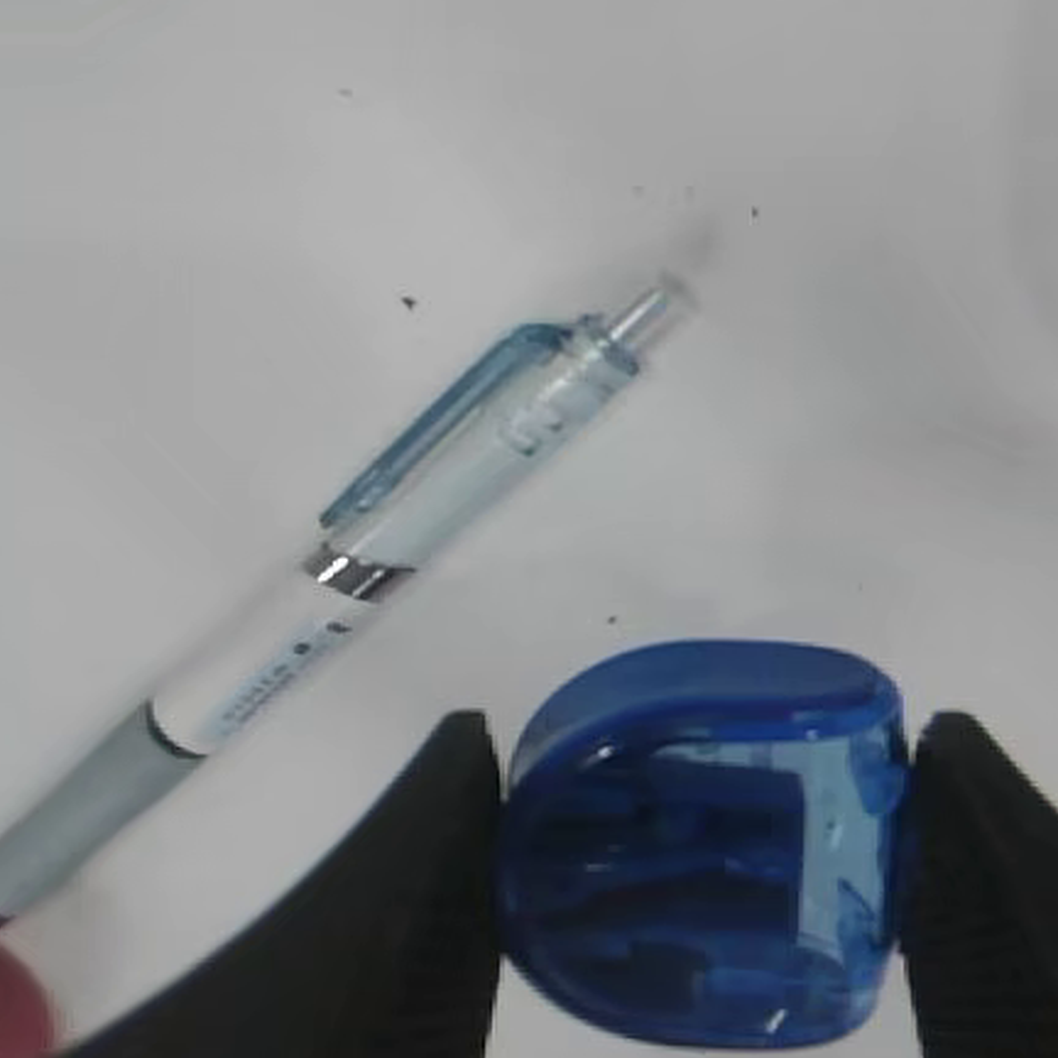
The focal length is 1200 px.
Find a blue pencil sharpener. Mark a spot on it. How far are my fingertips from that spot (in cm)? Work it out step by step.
Where the fingertips would meet: pixel (698, 744), depth ≈ 12.1 cm
Blue pencil sharpener: pixel (701, 833), depth ≈ 11.1 cm
Forward = object depth − fingertip depth = 11.1 − 12.1 = -1.0 cm
Right of the fingertips ≈ 0.0 cm
Down from the fingertips ≈ 0.6 cm
Straight-line distance = √(forward² + right² + down²) = √((-1.0)² + 0.0² + 0.6²) = 1.2 cm
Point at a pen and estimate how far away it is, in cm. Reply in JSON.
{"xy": [544, 380], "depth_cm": 16.0}
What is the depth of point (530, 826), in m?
0.109
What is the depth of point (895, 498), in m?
0.170
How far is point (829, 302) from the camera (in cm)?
16.5
